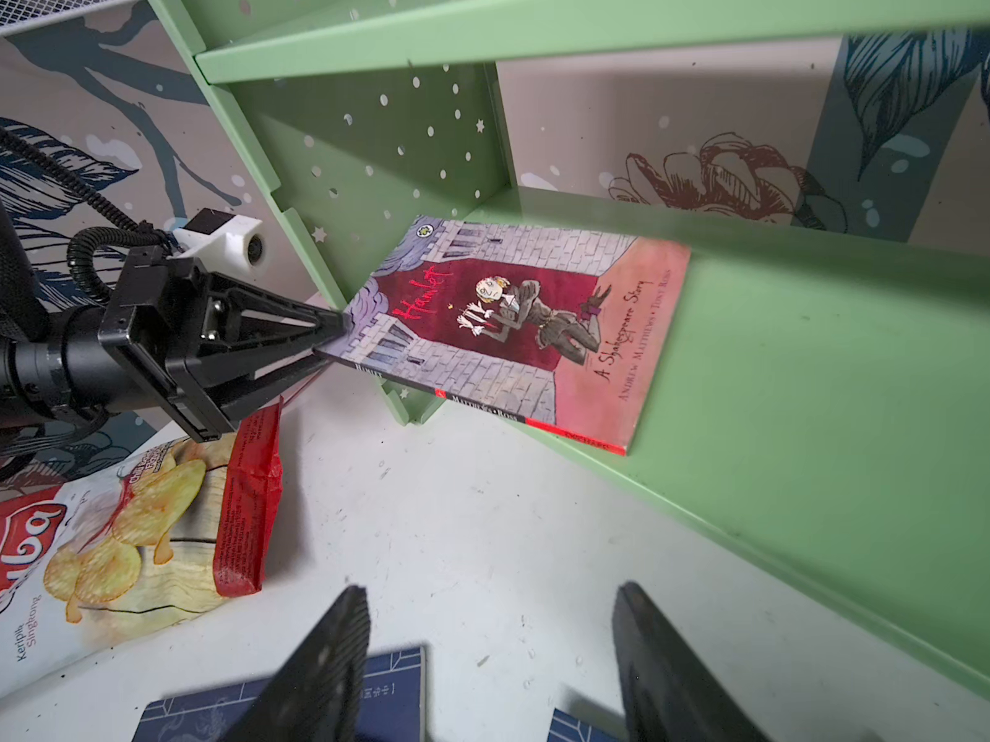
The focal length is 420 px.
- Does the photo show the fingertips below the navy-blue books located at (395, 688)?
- No.
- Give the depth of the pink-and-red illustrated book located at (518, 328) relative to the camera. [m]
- 0.233 m.
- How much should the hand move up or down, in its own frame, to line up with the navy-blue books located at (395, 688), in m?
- Down 0.178 m.
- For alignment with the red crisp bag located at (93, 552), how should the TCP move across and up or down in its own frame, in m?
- Left 0.288 m, then down 0.157 m.
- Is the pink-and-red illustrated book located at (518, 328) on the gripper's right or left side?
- Right.
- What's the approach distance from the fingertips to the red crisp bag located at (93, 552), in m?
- 0.146 m.
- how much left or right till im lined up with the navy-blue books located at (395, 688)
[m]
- Left 0.057 m.
